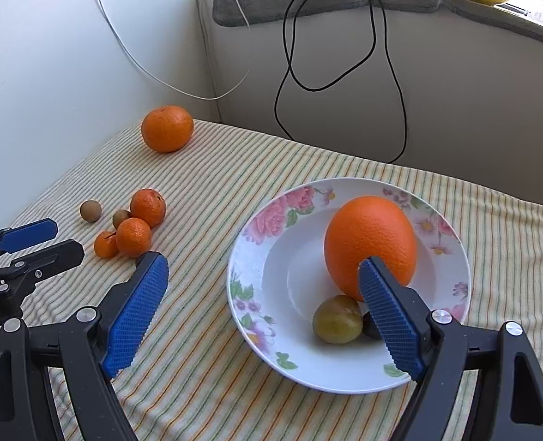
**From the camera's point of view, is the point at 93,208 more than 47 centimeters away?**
No

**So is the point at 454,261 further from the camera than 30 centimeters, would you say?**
No

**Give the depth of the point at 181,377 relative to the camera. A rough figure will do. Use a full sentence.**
The z-distance from the camera to the point at 181,377 is 17 centimeters.

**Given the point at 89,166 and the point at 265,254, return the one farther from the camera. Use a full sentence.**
In terms of distance to the camera, between the point at 89,166 and the point at 265,254 the larger belongs to the point at 89,166.

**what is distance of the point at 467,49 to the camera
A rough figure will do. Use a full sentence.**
The z-distance from the camera to the point at 467,49 is 28 centimeters.

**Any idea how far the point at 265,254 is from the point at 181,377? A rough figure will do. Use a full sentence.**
Going straight from the point at 265,254 to the point at 181,377 covers 11 centimeters.

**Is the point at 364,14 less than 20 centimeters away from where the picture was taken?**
No

